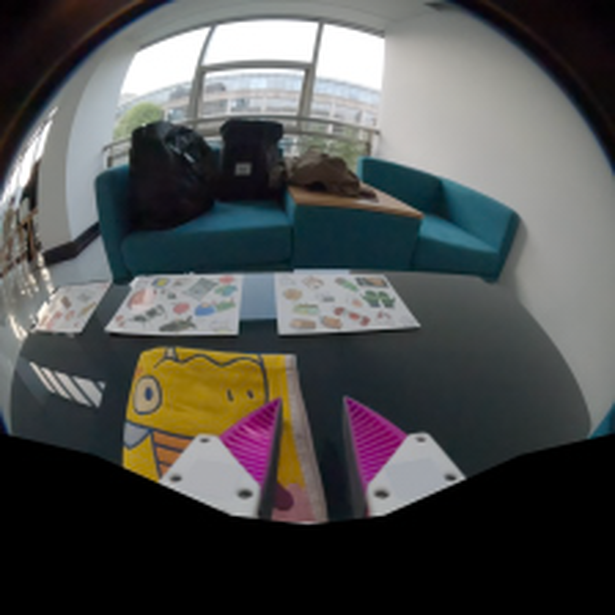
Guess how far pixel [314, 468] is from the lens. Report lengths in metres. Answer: Pixel [314, 468] sits about 0.165 metres away.
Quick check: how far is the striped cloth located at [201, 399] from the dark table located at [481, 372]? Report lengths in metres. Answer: I get 0.356 metres.
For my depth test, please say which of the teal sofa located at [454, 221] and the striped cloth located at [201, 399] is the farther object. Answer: The teal sofa is the farther one.
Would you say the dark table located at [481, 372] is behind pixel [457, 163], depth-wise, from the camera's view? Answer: No.
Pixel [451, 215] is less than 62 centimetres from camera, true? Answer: No.
